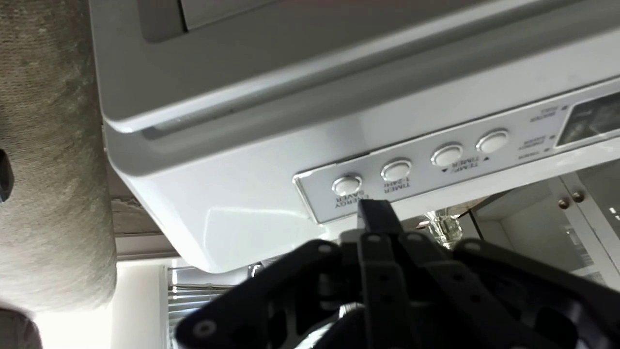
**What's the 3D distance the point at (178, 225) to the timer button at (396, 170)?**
approximately 11.5 centimetres

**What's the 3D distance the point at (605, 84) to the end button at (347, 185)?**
approximately 12.3 centimetres

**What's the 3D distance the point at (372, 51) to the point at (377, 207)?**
approximately 6.5 centimetres

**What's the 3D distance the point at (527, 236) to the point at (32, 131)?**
approximately 175.5 centimetres

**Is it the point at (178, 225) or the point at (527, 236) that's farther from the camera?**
the point at (527, 236)

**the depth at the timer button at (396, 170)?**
approximately 17.5 centimetres

